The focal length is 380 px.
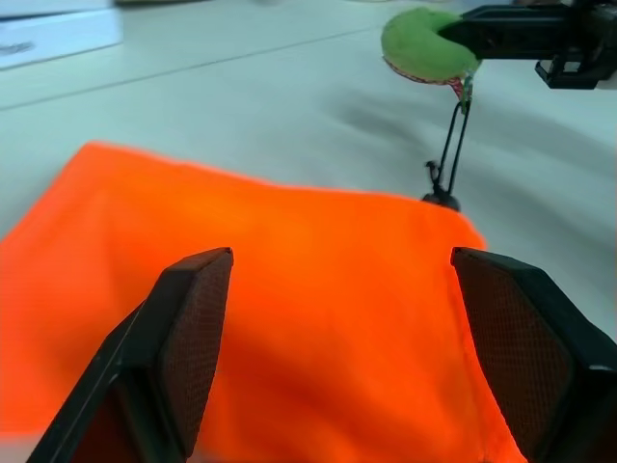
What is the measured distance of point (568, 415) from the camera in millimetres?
60

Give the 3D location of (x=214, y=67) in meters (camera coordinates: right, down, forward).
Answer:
(-0.081, -0.143, 0.329)

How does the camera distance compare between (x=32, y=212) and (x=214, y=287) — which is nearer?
(x=214, y=287)

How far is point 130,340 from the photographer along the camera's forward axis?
6.2 cm

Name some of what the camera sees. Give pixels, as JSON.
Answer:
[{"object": "fabric", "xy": [290, 290]}]

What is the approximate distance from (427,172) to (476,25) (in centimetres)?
9.7

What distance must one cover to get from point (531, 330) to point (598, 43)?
0.24 m

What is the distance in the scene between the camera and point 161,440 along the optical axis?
2.52 inches

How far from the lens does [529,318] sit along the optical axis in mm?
69

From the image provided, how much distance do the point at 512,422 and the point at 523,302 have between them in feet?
0.08

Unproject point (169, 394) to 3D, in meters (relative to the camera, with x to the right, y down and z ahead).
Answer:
(-0.023, 0.027, 0.062)

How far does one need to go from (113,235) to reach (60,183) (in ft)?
0.15

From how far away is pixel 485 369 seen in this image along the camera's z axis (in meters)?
0.08

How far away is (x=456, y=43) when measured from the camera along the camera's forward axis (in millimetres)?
242

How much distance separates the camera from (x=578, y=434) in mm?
60

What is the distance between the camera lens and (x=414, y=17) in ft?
0.79

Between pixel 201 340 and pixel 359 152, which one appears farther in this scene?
pixel 359 152

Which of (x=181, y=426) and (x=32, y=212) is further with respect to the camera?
(x=32, y=212)
